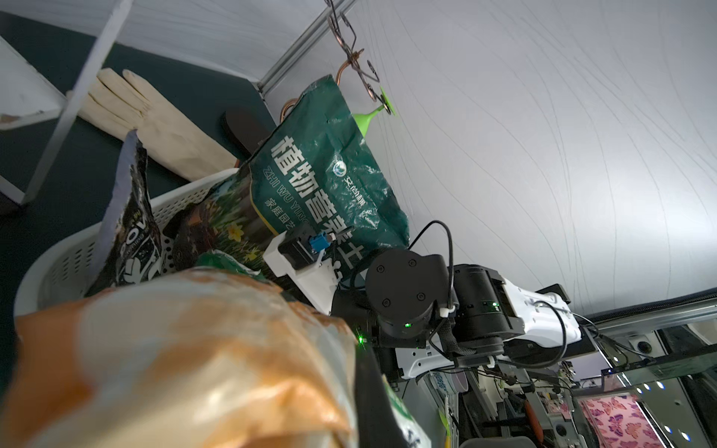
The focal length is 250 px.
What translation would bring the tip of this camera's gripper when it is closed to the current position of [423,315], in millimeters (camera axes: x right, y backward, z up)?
(57, -113, -26)

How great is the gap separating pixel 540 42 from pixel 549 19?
1.57 inches

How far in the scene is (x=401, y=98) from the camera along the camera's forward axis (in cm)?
68.4

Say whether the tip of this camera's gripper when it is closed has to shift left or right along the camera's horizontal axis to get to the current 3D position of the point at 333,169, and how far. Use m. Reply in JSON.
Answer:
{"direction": "left", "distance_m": 0.026}

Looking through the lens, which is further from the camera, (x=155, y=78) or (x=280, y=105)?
(x=280, y=105)

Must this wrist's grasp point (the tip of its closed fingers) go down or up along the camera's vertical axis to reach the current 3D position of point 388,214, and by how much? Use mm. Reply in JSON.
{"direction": "up", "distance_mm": 55}

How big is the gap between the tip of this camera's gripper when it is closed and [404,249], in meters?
0.15

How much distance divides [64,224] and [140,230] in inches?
7.23

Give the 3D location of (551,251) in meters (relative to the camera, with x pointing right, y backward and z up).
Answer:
(0.505, -0.642, -0.080)

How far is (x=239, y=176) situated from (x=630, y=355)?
88.3 centimetres

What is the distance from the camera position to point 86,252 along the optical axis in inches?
10.01

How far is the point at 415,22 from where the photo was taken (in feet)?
2.08

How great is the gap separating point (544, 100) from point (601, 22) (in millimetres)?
157

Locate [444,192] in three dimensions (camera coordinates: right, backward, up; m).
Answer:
(0.249, -0.697, 0.066)

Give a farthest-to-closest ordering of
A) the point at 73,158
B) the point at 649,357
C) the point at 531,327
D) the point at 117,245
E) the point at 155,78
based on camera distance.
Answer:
the point at 649,357
the point at 155,78
the point at 73,158
the point at 531,327
the point at 117,245

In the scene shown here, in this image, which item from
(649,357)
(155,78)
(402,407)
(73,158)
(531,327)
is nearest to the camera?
(402,407)

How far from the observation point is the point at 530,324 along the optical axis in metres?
0.29

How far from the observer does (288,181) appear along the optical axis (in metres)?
0.30

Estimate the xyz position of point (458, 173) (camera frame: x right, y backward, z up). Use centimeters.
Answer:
(27.9, -67.4, 11.2)

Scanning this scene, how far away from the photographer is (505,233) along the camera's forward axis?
66.8cm

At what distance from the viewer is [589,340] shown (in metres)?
0.37

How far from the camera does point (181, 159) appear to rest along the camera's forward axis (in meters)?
0.44

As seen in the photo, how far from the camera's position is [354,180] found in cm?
31.3

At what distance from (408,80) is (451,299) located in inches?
24.18

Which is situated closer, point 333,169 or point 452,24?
point 333,169

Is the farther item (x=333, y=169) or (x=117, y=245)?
(x=333, y=169)

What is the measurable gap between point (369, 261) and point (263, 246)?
5.43 inches
